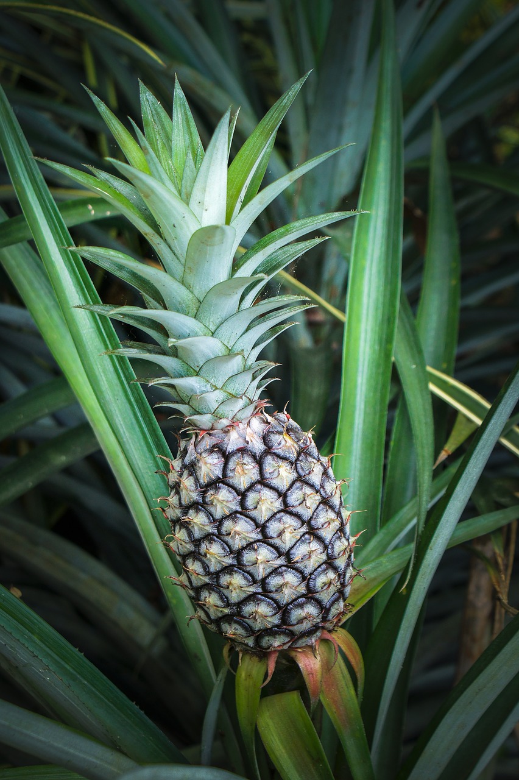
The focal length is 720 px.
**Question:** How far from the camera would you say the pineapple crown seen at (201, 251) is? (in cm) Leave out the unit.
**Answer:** 42.0

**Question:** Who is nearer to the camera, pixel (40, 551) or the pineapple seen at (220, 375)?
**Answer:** pineapple seen at (220, 375)

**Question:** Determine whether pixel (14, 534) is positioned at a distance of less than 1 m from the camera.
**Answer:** yep

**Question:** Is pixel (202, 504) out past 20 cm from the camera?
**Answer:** yep

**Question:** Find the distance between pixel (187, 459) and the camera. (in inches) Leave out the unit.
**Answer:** 17.5

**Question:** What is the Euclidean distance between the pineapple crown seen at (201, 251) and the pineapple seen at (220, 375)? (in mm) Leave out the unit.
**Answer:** 76

